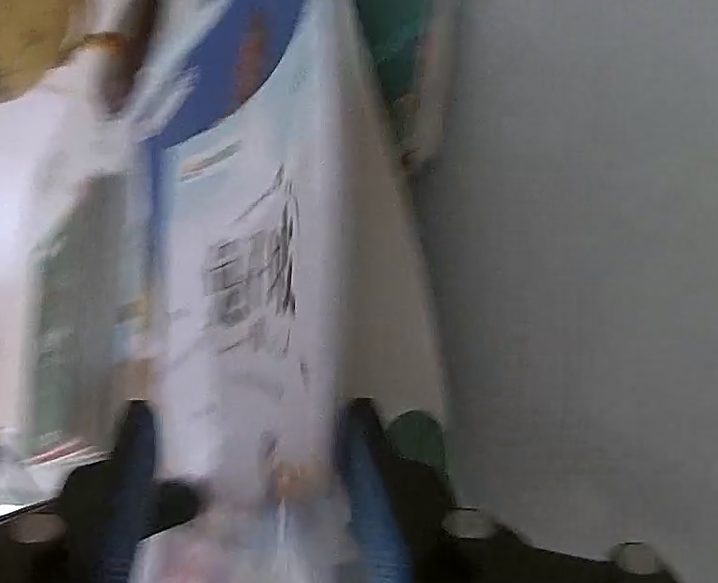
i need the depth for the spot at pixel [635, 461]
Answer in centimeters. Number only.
11.8
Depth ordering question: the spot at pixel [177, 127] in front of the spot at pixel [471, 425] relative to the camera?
no
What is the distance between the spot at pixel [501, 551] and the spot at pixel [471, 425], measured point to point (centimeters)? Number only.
7.3
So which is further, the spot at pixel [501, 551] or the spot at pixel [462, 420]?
spot at pixel [462, 420]
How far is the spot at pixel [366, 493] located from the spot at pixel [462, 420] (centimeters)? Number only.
6.1
